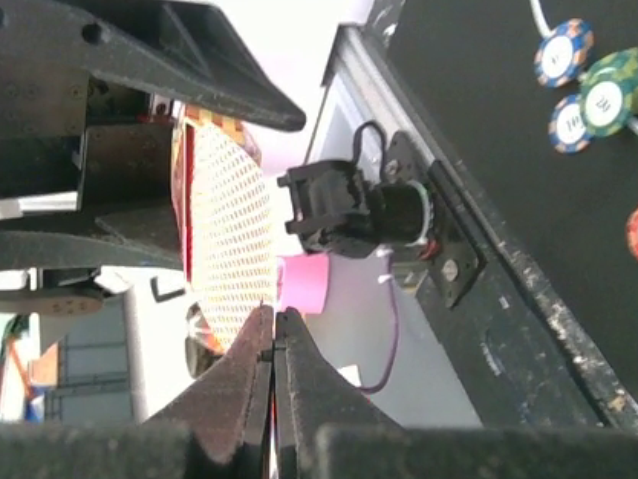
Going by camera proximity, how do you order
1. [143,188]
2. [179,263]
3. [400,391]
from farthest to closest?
1. [400,391]
2. [143,188]
3. [179,263]

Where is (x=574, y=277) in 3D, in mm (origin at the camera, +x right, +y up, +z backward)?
(183, -27, -441)

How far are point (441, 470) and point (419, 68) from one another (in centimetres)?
63.0

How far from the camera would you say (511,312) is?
0.51 meters

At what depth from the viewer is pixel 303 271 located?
858mm

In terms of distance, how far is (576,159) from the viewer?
0.44 meters

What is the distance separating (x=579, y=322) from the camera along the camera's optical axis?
438mm

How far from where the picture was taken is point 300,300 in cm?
87.9

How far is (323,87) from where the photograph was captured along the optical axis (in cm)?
85.9

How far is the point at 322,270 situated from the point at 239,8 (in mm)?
369

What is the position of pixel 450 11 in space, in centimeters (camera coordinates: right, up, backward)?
(12.3, 21.4, -57.0)

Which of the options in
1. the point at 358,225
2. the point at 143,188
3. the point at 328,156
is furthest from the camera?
the point at 328,156

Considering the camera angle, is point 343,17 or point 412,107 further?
point 343,17

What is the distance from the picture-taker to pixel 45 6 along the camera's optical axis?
19.9 centimetres

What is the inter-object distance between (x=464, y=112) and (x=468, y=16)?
0.280 ft

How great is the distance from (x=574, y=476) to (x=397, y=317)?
66.1 cm

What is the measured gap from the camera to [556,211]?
17.90 inches

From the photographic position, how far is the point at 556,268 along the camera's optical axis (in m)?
0.46

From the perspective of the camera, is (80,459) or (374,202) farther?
(374,202)

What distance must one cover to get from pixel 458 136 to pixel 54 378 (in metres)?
2.32

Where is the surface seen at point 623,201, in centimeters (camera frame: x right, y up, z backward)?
(19.7, 2.5, -39.9)

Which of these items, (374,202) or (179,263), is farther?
(374,202)
